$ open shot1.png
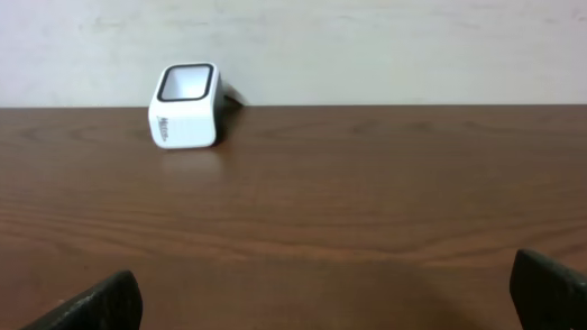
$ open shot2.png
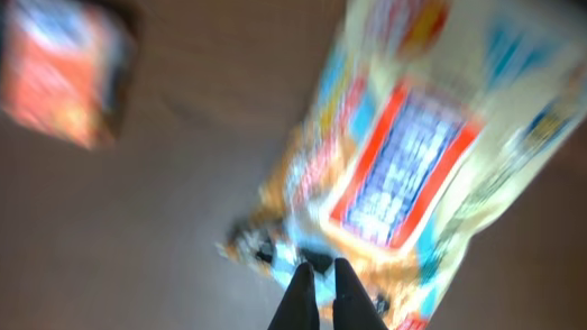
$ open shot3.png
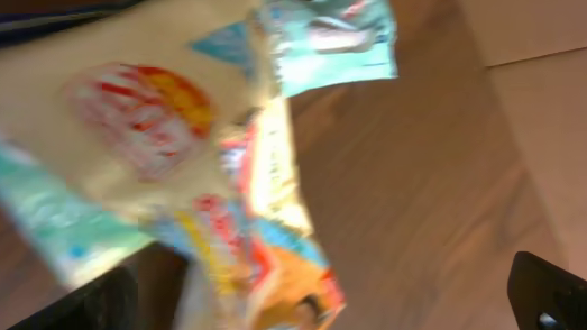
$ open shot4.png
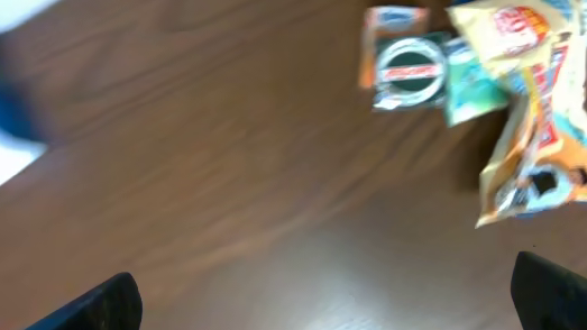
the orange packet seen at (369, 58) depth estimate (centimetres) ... 34.8
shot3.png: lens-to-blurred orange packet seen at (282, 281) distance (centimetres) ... 18.5
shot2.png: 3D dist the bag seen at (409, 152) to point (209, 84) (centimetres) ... 12.8
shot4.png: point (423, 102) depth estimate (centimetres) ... 31.7
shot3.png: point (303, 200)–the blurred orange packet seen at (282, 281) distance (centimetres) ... 6.8
